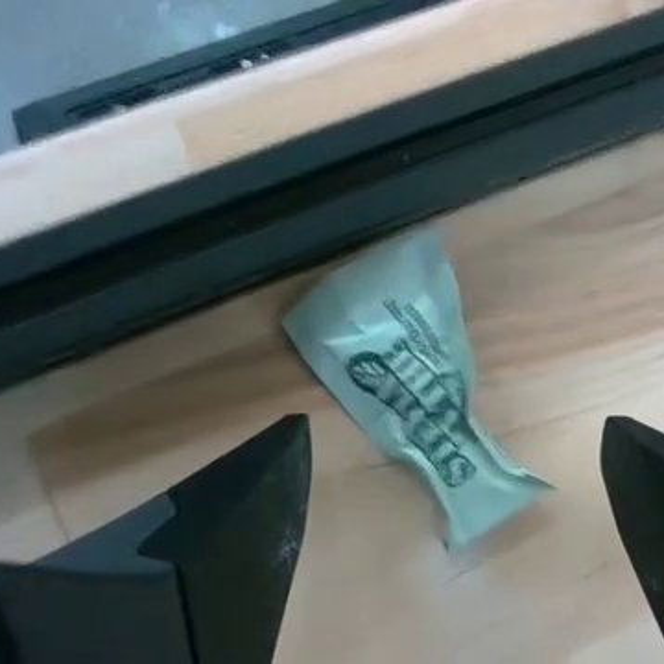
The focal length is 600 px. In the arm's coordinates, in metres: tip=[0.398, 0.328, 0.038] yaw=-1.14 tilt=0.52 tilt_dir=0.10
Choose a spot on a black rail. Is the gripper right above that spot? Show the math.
Black rail: pixel (272, 185)
Spot straight below the gripper: (440, 440)
Gap right in the picture ≈ -0.035 m
Gap up in the picture ≈ 0.046 m
Picture right, in the arm's axes = (cos(yaw), sin(yaw)) = (cos(-1.14), sin(-1.14)) = (0.418, -0.909)
Picture up, in the arm's axes = (-sin(yaw), cos(yaw)) = (0.909, 0.418)
Move = gap right × picture right + gap up × picture up = -0.035 × (0.418, -0.909) + 0.046 × (0.909, 0.418) = (0.027, 0.051) m
Target = tip + move = (0.398, 0.328) + (0.027, 0.051) = (0.425, 0.379) m
Length of the move = √(0.027² + 0.051²) = 0.058 m
Lined up (within 0.02 m)? 0.058 ≥ 0.02, so no
